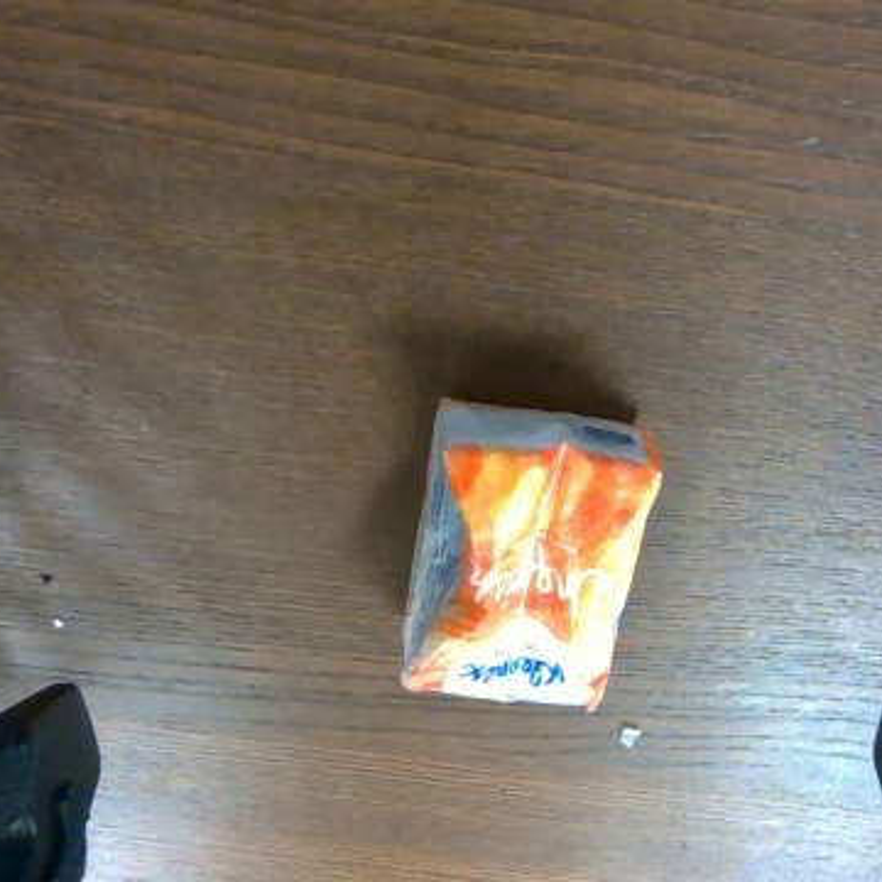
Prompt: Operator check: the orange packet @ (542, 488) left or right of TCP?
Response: The orange packet @ (542, 488)? right.

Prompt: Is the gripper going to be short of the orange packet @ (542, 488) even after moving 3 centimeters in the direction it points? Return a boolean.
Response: true

